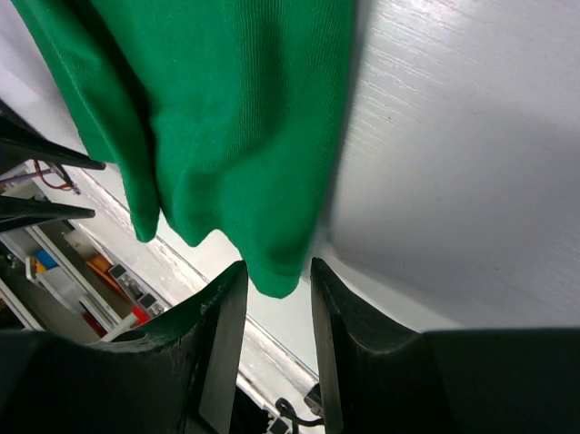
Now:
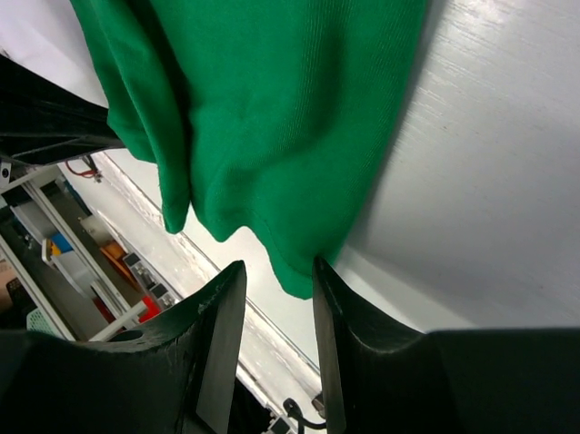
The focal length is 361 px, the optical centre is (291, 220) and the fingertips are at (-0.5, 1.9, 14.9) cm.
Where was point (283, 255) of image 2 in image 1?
[254, 256]
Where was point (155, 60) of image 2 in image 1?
[108, 68]
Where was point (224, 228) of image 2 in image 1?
[194, 232]
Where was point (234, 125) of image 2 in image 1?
[191, 129]
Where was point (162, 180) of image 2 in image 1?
[127, 188]
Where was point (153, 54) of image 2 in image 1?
[104, 62]
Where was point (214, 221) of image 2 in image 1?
[184, 227]
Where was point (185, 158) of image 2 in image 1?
[150, 165]
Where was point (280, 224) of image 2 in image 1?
[248, 225]
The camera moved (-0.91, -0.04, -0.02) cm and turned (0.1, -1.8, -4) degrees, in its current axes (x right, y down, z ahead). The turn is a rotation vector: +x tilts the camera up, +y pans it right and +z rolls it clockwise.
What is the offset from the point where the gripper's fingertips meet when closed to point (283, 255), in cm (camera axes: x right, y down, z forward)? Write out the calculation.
Same point in image 1: (254, 256)
Lens distortion: small
With the camera's turn undone = (254, 256) rotated by (-0.1, 1.8, 4) degrees = (263, 254)
Shift in x = 263 - 283 = -20 px
Pixels from centre = 263 - 291 = -28 px
Depth = (focal length · move right - pixels from centre · move ahead) / shift = (361 · (-0.91) - (-28) · (-0.02)) / (-20) = (-328.51 - 0.56) / (-20) = -329.07 / (-20) = 16.5 cm
Right of the camera = (x - centre x) · depth / focal length = (283 - 291) · 16.5 / 361 = -0.4 cm
Down from the camera = (y - centre y) · depth / focal length = (255 - 220) · 16.5 / 361 = 1.6 cm
From the fingertips = (right, down, depth) - fingertips = (-0.4, 1.6, 16.5) - (-0.5, 1.9, 14.9) = (0.1, -0.3, 1.6) cm
Between the fingers? maybe
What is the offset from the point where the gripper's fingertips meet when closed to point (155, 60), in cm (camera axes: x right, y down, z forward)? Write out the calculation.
Same point in image 1: (108, 68)
Lens distortion: small
With the camera's turn undone = (108, 68) rotated by (-0.1, 1.8, 4) degrees = (133, 59)
Shift in x = 133 - 155 = -22 px
Pixels from centre = 133 - 291 = -158 px
Depth = (focal length · move right - pixels from centre · move ahead) / shift = (361 · (-0.91) - (-158) · (-0.02)) / (-22) = (-328.51 - 3.16) / (-22) = -331.67 / (-22) = 15.1 cm
Right of the camera ≈ -5.8 cm
Down from the camera ≈ -6.8 cm
From the fingertips = (right, down, depth) - fingertips = (-5.8, -6.8, 15.1) - (-0.5, 1.9, 14.9) = (-5.3, -8.7, 0.2) cm
Between the fingers? no
